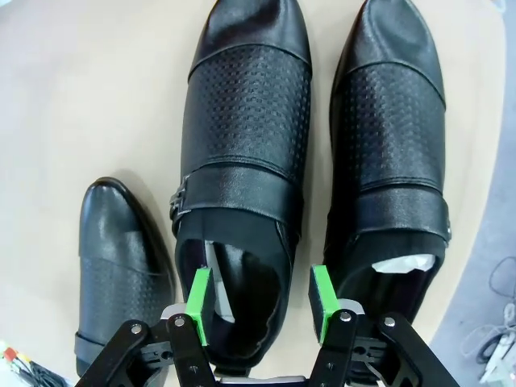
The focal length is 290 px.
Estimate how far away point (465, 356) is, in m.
1.31
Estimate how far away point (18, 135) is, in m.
0.24
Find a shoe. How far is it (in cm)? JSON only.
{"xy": [237, 201], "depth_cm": 14.1}
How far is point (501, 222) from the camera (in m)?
1.07
